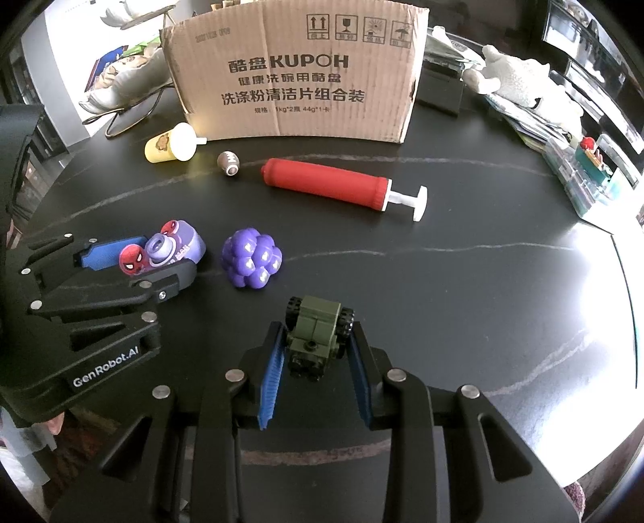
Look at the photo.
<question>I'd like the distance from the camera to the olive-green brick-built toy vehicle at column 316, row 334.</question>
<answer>0.099 m</answer>
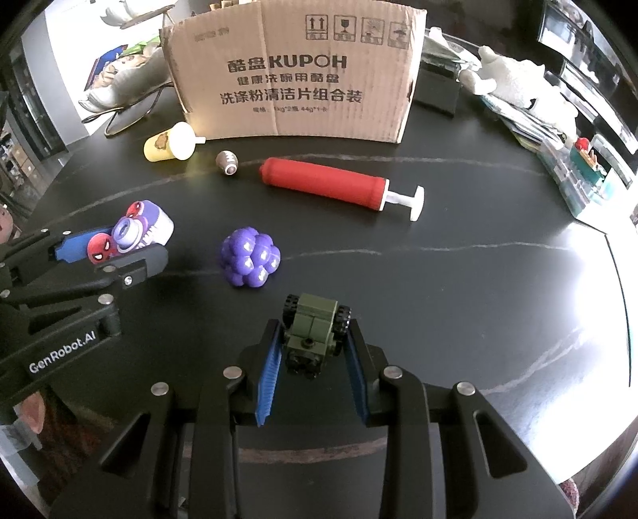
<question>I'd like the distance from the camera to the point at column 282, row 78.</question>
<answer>0.173 m</answer>
